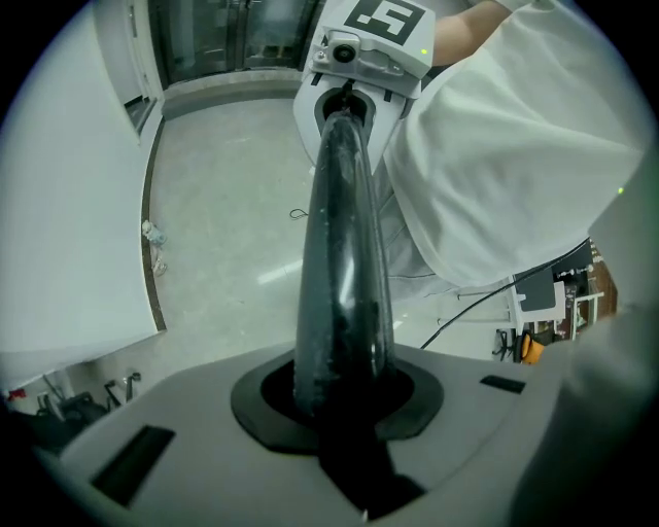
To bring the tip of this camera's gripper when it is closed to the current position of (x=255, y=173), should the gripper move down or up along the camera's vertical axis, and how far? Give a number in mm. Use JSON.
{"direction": "up", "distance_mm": 773}

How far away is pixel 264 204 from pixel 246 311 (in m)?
0.75

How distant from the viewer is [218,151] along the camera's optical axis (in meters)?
1.03

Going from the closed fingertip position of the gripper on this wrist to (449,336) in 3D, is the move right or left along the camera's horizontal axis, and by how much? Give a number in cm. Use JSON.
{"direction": "right", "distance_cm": 125.4}

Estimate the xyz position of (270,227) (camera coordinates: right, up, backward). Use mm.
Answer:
(-421, 237, -1030)

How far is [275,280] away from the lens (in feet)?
3.15

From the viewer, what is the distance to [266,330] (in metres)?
0.87

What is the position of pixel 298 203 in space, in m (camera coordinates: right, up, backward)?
(-0.252, 0.454, -1.144)

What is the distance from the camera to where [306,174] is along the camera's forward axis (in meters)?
1.24

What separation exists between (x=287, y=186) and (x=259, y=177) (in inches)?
9.53

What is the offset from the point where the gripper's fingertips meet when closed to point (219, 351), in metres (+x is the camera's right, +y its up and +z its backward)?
(-0.677, -0.488, -0.636)

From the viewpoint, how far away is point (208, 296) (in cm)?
80.0

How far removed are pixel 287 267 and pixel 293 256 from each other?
8.2 cm

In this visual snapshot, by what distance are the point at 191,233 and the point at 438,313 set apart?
7.194 ft

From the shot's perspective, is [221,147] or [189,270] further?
[221,147]

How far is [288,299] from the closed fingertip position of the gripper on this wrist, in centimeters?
91.2

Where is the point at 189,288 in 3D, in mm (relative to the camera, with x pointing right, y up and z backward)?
(-876, -167, -768)

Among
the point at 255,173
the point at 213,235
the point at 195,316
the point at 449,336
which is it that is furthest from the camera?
the point at 449,336

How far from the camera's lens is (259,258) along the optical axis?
96.1 cm

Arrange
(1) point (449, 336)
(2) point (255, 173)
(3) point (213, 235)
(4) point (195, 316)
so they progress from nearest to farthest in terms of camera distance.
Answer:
1. (4) point (195, 316)
2. (3) point (213, 235)
3. (2) point (255, 173)
4. (1) point (449, 336)

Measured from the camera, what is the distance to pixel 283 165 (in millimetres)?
1191

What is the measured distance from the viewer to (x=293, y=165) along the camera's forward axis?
4.011 ft

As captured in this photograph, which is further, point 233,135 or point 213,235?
point 233,135

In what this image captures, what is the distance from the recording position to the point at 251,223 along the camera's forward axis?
3.260ft

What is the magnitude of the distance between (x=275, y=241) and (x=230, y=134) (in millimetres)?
1269

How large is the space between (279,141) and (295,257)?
1.19m

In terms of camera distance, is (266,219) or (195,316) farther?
(266,219)
